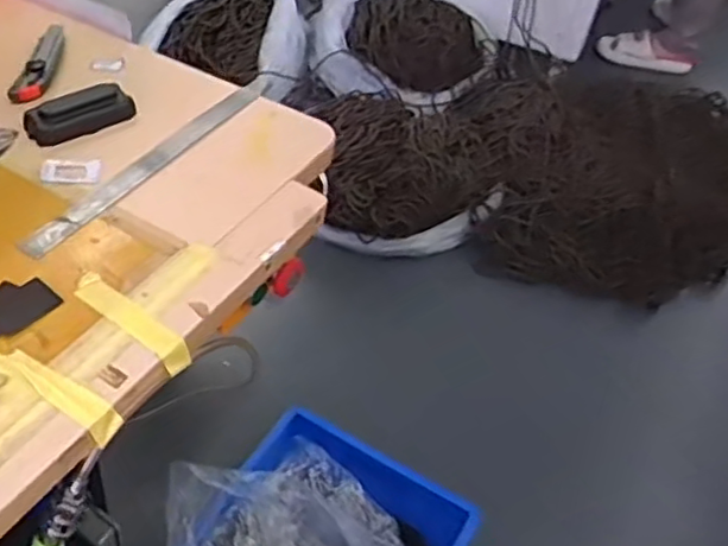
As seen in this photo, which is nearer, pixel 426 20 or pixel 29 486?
pixel 29 486

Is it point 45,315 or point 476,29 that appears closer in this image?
point 45,315

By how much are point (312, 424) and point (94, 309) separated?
2.532 feet

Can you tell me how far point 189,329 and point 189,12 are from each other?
1918mm

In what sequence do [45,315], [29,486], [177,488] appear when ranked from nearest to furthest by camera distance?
[29,486]
[45,315]
[177,488]

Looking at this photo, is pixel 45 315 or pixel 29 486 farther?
pixel 45 315

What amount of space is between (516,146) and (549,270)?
34.9cm

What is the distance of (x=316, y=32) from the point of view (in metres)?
2.213

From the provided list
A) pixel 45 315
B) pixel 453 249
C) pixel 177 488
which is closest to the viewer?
pixel 45 315

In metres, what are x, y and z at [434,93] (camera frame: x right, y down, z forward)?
(0.191, -0.511, 2.239)

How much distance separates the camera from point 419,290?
1.959 meters

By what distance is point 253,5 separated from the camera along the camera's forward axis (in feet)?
7.255

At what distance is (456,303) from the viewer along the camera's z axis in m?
1.996

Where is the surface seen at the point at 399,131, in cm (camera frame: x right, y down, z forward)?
(7.9, -33.7, 185.7)

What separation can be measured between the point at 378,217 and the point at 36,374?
4.263ft

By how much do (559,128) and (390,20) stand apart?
0.566 m

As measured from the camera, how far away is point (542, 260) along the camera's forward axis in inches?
72.91

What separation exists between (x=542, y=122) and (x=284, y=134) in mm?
1392

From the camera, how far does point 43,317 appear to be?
0.554 m

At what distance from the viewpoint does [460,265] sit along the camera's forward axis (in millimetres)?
1875

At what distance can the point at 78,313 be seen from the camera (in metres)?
0.562

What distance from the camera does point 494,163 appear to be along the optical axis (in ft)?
6.512

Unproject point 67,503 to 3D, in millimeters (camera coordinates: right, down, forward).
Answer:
(-210, 165, 511)
